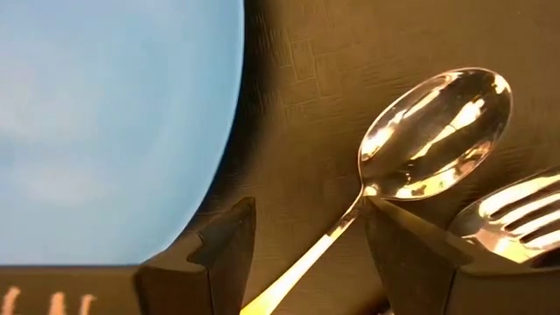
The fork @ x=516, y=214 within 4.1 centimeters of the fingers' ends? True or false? False
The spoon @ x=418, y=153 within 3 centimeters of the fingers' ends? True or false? False
